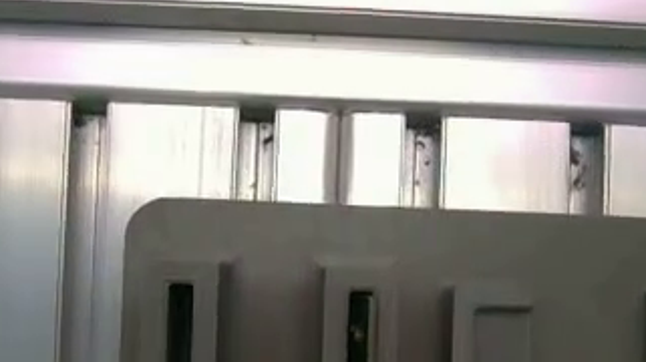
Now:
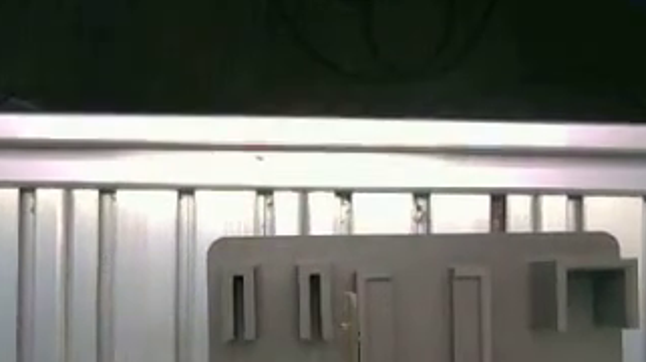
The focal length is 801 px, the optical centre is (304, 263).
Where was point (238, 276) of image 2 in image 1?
[182, 284]
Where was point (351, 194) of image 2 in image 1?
[434, 121]
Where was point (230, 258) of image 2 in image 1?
[174, 241]
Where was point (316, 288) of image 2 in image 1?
[362, 318]
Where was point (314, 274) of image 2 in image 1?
[361, 290]
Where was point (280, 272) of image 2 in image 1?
[281, 276]
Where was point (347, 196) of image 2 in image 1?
[425, 125]
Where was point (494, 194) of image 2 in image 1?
out of view
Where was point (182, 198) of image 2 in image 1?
[83, 118]
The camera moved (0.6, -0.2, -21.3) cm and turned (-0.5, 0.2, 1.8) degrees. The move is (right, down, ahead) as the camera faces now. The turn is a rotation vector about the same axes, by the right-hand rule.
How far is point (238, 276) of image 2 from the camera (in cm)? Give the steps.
Match in image 1: (182, 284)
Lens distortion: small
Corrected for the turn = (182, 284) rotated by (0.5, -0.2, -1.8) degrees = (180, 281)
Shift in x = 180 - 238 = -58 px
Pixels from centre = 180 - 304 = -124 px
Depth = (focal length × move right - pixels from centre × move ahead) / shift = (801 × 0.6 - (-124) × (-21.3)) / (-58) = (480.6 - 2641.2) / (-58) = -2160.6 / (-58) = 37.3 cm
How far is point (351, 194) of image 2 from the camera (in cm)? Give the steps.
Match in image 1: (434, 121)
Lens distortion: small
Corrected for the turn = (434, 121) rotated by (0.5, -0.2, -1.8) degrees = (427, 110)
Shift in y = 110 - 194 = -84 px
Pixels from centre = 110 - 263 = -153 px
Depth = (focal length × move down - pixels from centre × move ahead) / shift = (801 × (-0.2) - (-153) × (-21.3)) / (-84) = (-160.2 - 3258.9) / (-84) = -3419.1 / (-84) = 40.7 cm
